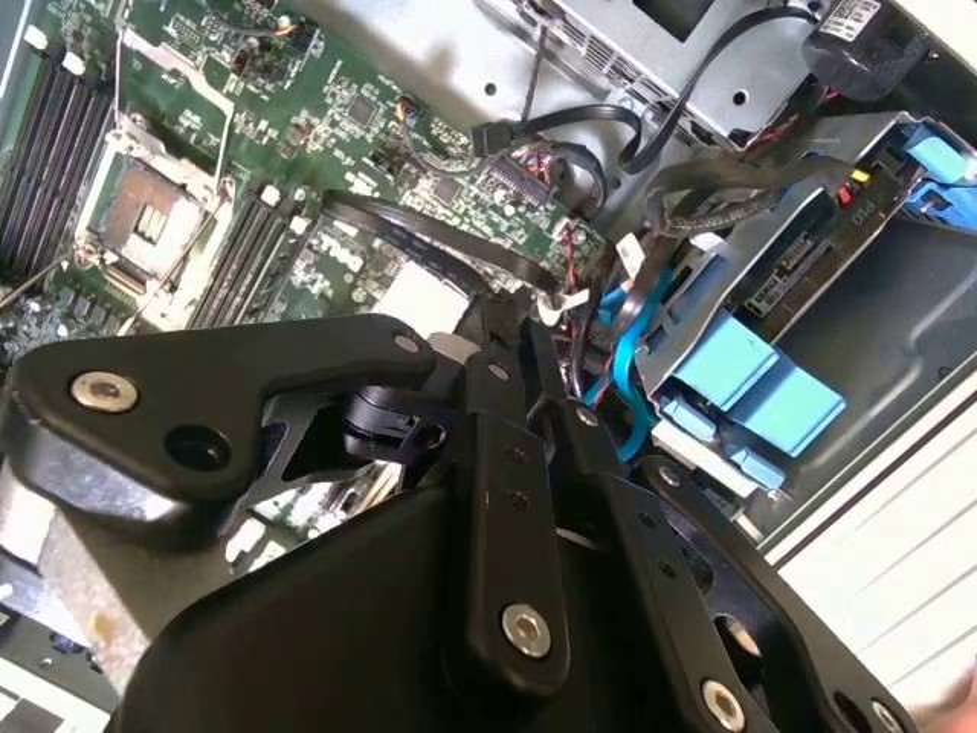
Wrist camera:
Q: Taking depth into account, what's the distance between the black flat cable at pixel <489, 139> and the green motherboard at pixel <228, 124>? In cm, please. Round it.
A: 14
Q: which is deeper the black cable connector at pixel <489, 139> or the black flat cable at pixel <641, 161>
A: black cable connector
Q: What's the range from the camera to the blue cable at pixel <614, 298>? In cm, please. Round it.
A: 25
